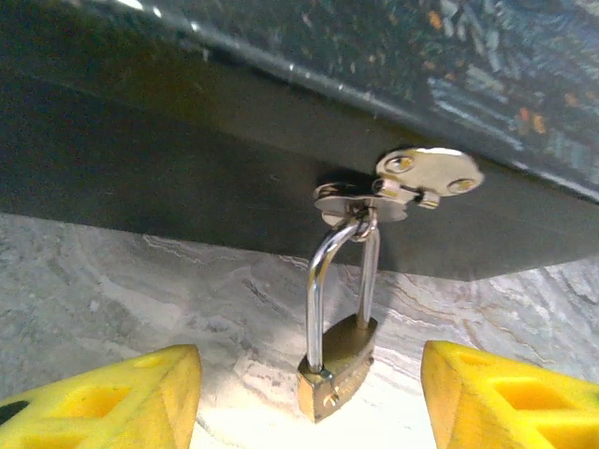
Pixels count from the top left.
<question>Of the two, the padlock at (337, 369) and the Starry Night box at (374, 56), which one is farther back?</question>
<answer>The padlock</answer>
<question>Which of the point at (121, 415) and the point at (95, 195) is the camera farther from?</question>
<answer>The point at (95, 195)</answer>
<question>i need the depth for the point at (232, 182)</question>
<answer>81 mm</answer>
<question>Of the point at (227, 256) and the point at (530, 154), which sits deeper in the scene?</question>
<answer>The point at (227, 256)</answer>
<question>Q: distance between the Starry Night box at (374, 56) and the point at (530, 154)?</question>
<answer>39 mm</answer>
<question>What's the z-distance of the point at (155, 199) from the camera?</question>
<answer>89 mm</answer>
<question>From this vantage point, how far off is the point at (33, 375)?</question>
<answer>91 mm</answer>
